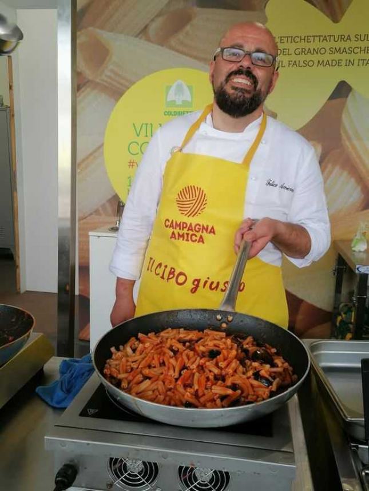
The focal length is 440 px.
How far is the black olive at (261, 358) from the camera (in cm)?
101.0
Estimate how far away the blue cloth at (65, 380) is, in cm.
120.0
